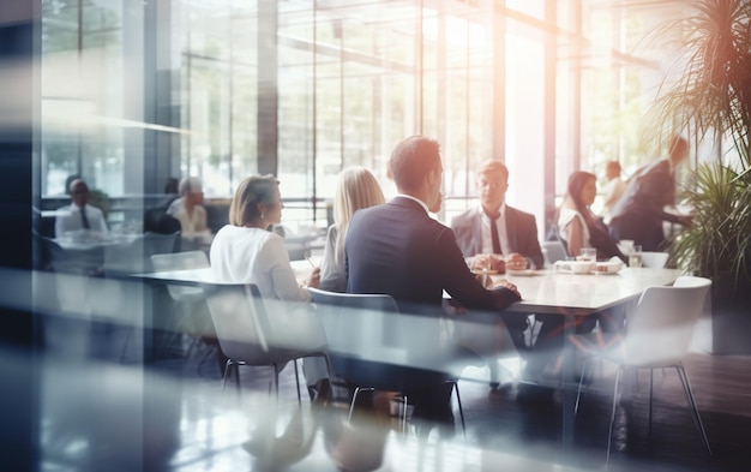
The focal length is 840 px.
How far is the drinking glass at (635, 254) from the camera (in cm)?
509.0
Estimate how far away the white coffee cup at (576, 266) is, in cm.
463.3
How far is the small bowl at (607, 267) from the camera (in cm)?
465.2
